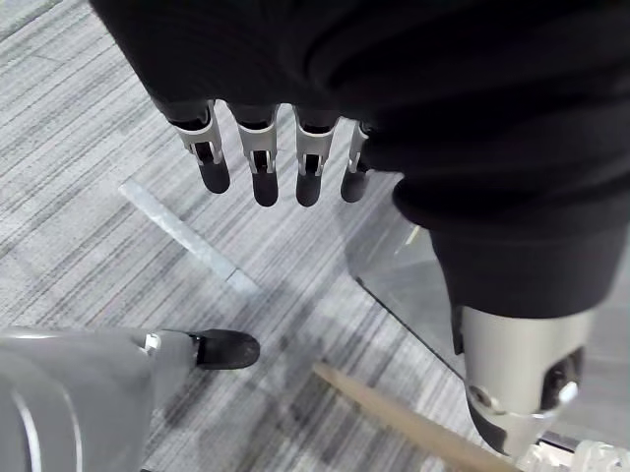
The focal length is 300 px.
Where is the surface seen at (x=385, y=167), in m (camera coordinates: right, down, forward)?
(0.015, -0.019, 0.072)

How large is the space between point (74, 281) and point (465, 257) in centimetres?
60.6

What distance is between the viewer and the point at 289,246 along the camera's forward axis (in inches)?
22.85

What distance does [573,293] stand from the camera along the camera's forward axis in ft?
0.238

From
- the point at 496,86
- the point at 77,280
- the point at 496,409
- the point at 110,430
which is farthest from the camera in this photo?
the point at 77,280

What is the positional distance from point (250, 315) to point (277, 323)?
50 mm

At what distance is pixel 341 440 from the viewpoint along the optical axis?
0.542 m

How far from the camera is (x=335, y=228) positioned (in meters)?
0.609

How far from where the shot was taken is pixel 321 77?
0.198 ft

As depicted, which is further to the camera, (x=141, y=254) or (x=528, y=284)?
(x=141, y=254)

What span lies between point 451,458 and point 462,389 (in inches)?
15.61

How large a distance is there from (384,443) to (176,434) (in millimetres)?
366

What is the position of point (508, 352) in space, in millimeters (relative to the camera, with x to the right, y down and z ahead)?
(57, 33, 92)

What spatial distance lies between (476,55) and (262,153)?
12.7 centimetres

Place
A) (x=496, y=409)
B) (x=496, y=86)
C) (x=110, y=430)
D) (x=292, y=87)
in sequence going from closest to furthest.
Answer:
(x=496, y=86) < (x=292, y=87) < (x=496, y=409) < (x=110, y=430)

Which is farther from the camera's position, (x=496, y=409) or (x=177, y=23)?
(x=496, y=409)

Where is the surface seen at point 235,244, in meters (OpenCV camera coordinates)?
(-0.162, -0.002, 0.556)

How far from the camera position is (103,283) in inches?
19.38

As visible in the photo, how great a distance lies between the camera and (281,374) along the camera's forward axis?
0.535 m

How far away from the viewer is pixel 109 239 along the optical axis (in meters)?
0.508

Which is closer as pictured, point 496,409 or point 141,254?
point 496,409

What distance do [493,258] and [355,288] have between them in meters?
0.533

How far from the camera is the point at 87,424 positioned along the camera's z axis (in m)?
0.151
